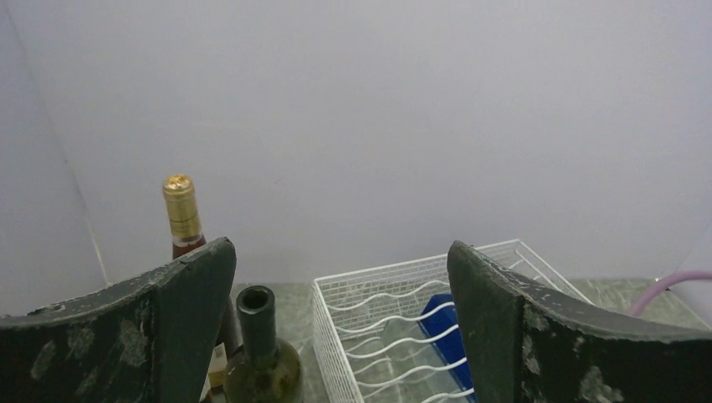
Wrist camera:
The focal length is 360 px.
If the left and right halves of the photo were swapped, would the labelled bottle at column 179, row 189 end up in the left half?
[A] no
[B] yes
[A]
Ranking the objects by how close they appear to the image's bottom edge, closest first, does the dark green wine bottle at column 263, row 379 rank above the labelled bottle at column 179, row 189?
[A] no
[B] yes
[B]
